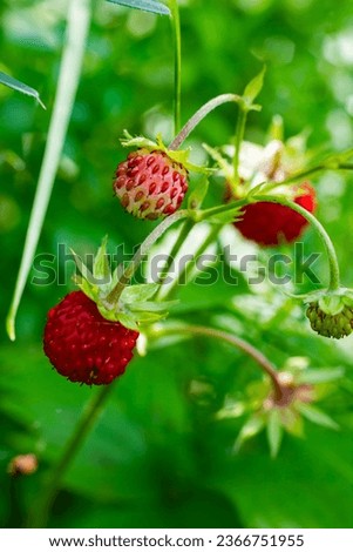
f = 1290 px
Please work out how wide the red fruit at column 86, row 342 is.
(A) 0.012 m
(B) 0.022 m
A
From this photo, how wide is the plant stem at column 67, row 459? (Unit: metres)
0.002 m
